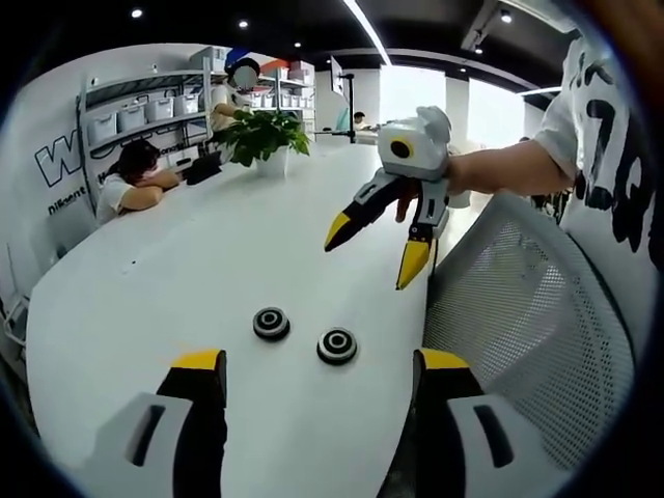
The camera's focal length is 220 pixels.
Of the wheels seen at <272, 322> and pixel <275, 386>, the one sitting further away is the wheels seen at <272, 322>.
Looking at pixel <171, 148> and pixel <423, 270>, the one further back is pixel <171, 148>.
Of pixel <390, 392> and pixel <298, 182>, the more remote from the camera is pixel <298, 182>.
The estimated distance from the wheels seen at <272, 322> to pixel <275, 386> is 7.7 centimetres.
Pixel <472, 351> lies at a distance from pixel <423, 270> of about 18.1 centimetres.
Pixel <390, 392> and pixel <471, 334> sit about 11.7 centimetres from each other.
